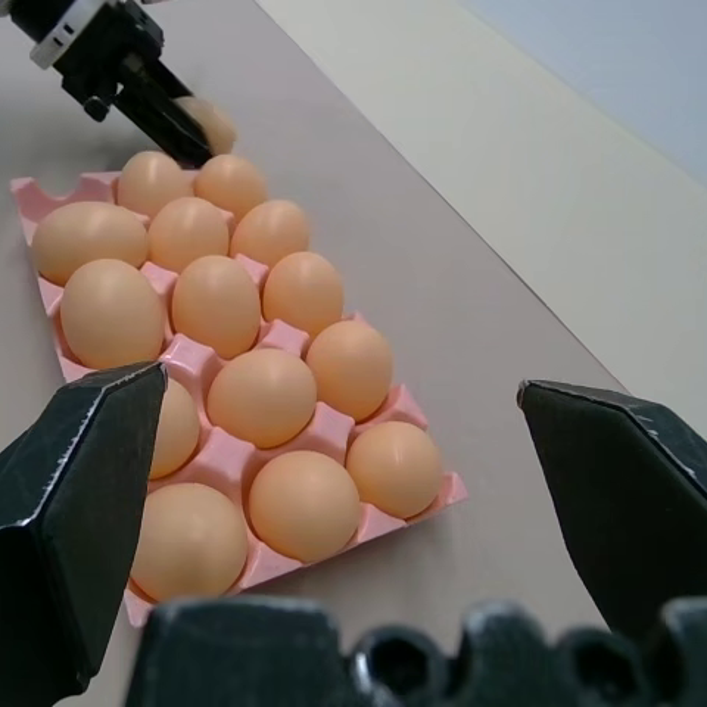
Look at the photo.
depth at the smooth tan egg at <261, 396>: 0.22 metres
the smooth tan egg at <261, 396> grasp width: 0.04 metres
